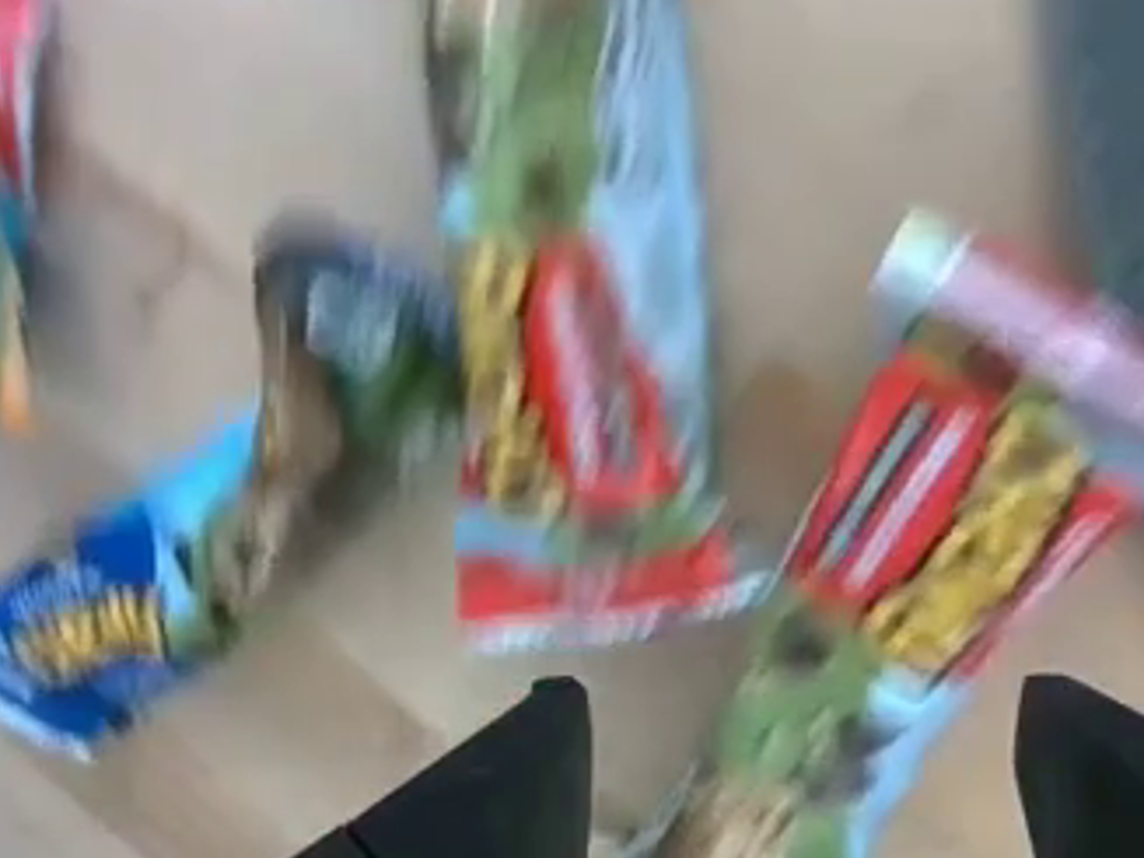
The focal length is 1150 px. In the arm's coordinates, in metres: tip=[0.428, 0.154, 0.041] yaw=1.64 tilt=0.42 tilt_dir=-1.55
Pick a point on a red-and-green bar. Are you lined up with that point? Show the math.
Red-and-green bar: at (925, 520)
Spot straight below the gripper: (907, 635)
Error right in the picture ≈ 0.000 m
Error up in the picture ≈ 0.013 m
Picture right, in the arm's axes = (cos(yaw), sin(yaw)) = (cos(1.64), sin(1.64)) = (-0.069, 0.998)
Picture up, in the arm's axes = (-sin(yaw), cos(yaw)) = (-0.998, -0.069)
Move = error right * picture right + error up * picture up = 0.000 * (-0.069, 0.998) + 0.013 * (-0.998, -0.069) = (-0.013, -0.001) m
New position = tip + move = (0.428, 0.154) + (-0.013, -0.001) = (0.415, 0.153) m
Distance to move = sqrt((-0.013)^2 + (-0.001)^2) = 0.013 m
Lined up (within 0.02 m)? 0.013 < 0.02, so yes
